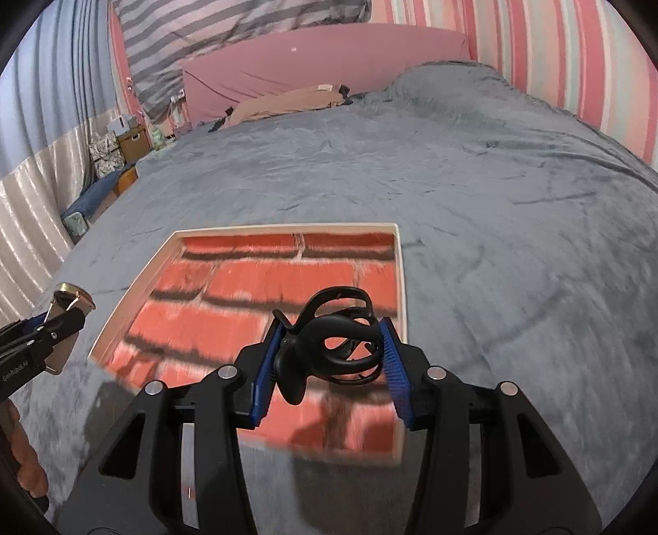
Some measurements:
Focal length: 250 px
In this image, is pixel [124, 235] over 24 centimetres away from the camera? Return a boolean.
True
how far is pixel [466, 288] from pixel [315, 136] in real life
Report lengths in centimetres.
Roughly 63.6 centimetres in a straight line.
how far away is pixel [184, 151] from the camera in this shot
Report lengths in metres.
It's 0.909 metres away.
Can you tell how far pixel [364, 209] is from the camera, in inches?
It's roughly 14.9 inches from the lens.
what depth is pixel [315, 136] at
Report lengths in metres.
0.699 metres from the camera.
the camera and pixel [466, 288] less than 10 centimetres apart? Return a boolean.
False
